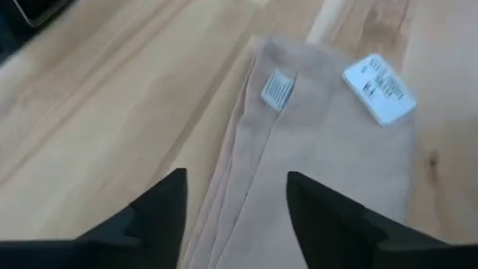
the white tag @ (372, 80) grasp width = 5.5 cm
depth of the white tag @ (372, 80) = 23.0 cm
